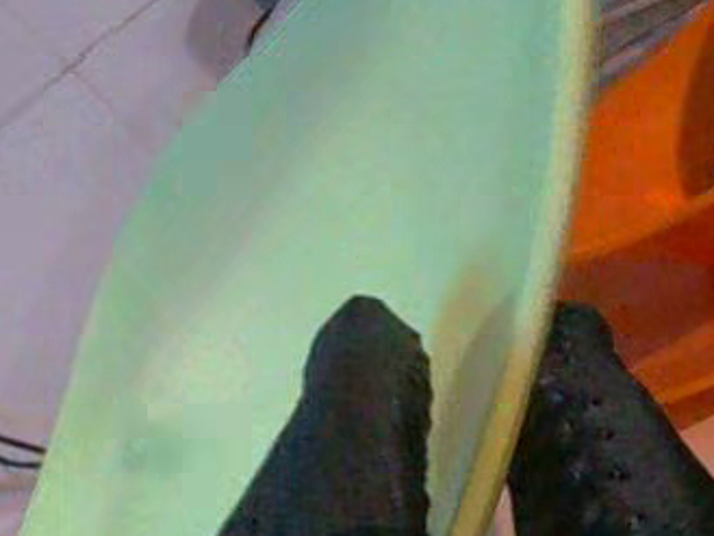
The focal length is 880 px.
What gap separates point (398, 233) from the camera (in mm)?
156

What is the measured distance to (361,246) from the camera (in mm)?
168

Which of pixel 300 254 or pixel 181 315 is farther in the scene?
pixel 181 315

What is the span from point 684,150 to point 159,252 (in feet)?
0.76

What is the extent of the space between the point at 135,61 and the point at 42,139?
11.3 centimetres

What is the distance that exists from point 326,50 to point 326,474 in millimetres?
145

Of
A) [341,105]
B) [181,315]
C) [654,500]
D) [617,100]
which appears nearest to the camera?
[654,500]

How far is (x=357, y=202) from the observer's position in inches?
6.82

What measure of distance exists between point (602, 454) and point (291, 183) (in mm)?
141

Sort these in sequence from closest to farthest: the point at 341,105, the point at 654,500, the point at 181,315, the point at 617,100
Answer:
the point at 654,500 → the point at 341,105 → the point at 181,315 → the point at 617,100

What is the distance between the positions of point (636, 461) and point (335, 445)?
0.94 inches

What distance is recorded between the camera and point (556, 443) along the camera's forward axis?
0.237 ft

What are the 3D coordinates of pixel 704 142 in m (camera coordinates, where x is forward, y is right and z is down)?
(0.363, 0.147, -0.053)

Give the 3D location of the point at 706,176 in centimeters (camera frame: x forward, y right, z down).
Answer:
(35.6, 14.6, -3.8)

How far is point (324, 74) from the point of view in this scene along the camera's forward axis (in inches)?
7.73

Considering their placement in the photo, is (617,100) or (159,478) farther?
(617,100)

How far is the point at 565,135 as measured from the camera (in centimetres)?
8.2

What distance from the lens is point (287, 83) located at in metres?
0.21

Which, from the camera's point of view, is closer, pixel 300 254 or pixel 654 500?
pixel 654 500

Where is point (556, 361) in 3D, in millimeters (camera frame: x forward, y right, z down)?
(78, 18, 8)

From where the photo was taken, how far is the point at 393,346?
80 mm

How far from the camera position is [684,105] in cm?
37.2
